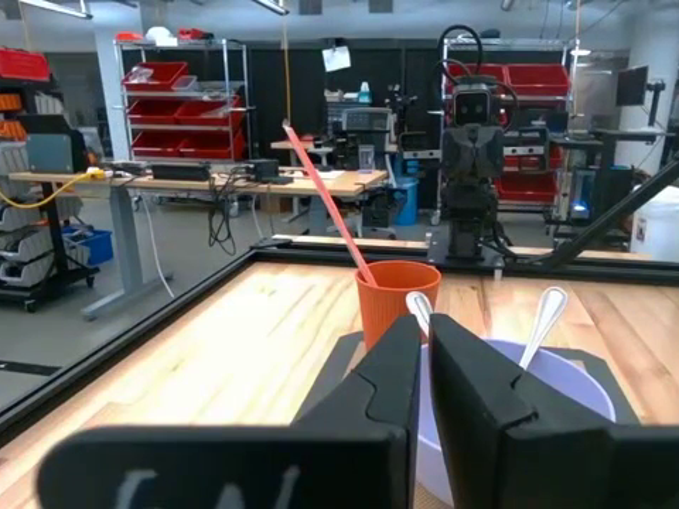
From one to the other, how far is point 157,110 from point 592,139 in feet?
13.364

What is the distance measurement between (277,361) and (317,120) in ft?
14.301

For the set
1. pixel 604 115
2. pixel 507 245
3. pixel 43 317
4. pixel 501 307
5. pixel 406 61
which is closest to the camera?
pixel 501 307

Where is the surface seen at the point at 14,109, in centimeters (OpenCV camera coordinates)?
(-164.6, -73.9, 249.7)

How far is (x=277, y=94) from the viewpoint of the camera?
467.4cm

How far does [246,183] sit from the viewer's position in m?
2.098

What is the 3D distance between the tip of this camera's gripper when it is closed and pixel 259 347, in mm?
444

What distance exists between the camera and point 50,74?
269.4 cm

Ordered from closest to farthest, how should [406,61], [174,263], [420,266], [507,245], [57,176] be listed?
[420,266] → [507,245] → [57,176] → [174,263] → [406,61]

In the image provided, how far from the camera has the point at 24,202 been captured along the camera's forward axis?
8.413 feet

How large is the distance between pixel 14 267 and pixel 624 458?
3219mm

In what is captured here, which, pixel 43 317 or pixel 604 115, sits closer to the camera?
pixel 43 317

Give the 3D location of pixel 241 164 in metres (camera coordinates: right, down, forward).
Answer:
(-0.469, -0.435, 2.282)

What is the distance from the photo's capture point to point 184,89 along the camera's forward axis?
466.2 cm

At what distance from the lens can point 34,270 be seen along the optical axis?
270.9cm

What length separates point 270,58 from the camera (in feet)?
15.244

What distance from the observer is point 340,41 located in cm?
444.4

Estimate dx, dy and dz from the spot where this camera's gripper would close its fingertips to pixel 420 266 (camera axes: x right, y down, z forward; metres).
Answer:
(0.062, -0.008, 0.352)

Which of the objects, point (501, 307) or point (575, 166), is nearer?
point (501, 307)

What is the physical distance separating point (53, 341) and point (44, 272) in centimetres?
57.5

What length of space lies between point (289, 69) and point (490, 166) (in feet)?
14.644

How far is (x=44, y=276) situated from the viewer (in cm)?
277.2

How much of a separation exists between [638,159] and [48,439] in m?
4.058

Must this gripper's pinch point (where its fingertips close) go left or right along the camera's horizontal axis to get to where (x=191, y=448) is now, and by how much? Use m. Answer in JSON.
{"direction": "left", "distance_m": 0.032}

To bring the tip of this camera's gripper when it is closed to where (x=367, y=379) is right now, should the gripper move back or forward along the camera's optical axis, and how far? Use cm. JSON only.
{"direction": "back", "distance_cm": 3.6}

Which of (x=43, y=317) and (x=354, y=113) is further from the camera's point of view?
(x=354, y=113)

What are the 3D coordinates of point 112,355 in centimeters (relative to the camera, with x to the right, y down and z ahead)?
(-23.6, 10.6, 50.3)
